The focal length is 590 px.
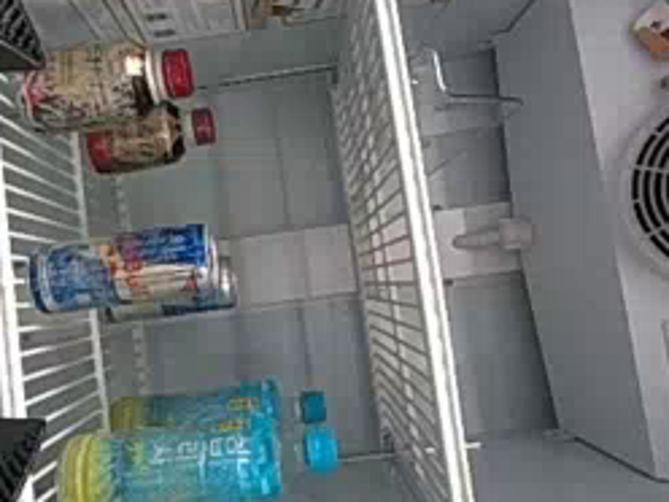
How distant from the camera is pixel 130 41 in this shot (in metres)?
0.42

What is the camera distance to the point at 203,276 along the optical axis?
41.6cm

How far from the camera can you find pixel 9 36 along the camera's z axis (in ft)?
0.46

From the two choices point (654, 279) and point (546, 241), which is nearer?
point (654, 279)

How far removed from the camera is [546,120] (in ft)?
2.06

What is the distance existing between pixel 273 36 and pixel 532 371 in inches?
19.34

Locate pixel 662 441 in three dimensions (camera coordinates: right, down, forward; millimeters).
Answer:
(274, 161, 535)

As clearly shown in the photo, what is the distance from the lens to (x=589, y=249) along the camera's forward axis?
0.59 metres

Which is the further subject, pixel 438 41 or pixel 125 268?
pixel 438 41

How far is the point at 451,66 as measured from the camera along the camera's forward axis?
75.4cm

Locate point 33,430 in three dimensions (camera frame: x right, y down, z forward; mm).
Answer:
(-83, 50, 152)

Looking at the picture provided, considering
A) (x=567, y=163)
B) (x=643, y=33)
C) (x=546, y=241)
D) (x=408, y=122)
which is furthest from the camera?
(x=546, y=241)

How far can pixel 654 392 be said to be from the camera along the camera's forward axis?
536 millimetres

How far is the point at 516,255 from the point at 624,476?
0.873 feet

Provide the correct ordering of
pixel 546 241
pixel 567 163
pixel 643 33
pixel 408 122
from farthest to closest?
pixel 546 241 → pixel 567 163 → pixel 643 33 → pixel 408 122

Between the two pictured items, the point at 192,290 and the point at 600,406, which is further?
the point at 600,406

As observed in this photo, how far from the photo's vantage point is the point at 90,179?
549 millimetres

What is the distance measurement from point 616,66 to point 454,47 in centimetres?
22.0

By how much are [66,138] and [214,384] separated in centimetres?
35.2

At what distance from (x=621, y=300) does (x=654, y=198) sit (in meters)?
0.09

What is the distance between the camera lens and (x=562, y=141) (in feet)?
1.99

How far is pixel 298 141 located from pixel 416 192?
1.255ft

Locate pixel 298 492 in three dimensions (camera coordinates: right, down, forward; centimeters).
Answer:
(-3.9, 24.5, 59.7)
